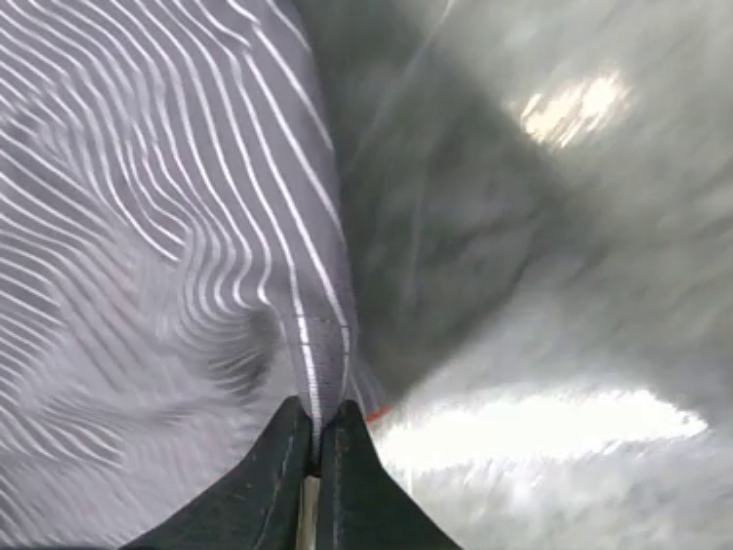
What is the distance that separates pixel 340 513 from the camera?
8.7 cm

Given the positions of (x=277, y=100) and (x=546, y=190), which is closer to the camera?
(x=546, y=190)

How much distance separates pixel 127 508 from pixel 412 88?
20.5cm

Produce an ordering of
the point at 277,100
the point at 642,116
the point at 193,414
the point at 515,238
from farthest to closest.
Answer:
the point at 193,414 → the point at 277,100 → the point at 515,238 → the point at 642,116

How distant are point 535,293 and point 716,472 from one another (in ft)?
0.20

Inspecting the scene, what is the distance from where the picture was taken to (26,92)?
0.917 feet

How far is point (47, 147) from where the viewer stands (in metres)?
0.28

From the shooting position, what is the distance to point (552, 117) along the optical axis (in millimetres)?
185

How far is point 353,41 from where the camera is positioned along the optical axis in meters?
0.21

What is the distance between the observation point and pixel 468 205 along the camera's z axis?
200 millimetres

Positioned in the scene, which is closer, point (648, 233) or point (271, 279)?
point (648, 233)

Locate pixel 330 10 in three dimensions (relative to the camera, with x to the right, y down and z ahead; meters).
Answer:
(-0.010, -0.072, 0.213)

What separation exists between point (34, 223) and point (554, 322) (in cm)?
20.5

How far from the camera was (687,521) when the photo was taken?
7.17 inches

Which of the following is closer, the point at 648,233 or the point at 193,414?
the point at 648,233

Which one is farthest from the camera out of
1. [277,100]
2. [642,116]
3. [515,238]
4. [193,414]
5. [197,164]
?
[193,414]

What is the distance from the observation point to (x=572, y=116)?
0.18m

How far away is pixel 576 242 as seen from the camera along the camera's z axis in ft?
0.61

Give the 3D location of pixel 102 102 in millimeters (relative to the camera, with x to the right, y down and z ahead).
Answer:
(-90, -58, 262)

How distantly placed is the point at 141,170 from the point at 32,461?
15.6 centimetres

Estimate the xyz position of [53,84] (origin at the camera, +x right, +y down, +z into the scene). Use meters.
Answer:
(-0.111, -0.067, 0.272)

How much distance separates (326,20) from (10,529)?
0.29m

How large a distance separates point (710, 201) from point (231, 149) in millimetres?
132
